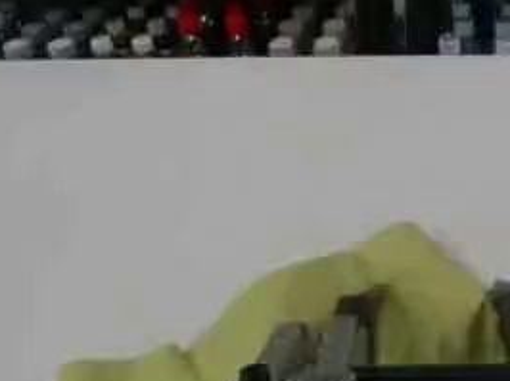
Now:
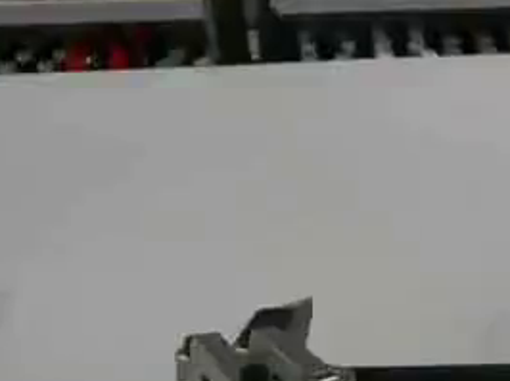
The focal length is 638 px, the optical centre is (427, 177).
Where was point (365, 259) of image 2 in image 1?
out of view
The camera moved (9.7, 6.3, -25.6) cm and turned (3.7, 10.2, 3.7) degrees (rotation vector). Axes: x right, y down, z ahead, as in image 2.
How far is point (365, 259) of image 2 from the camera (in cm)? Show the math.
In image 1: out of view, so can't triangulate
Depth by eye ≈ 38.4 cm
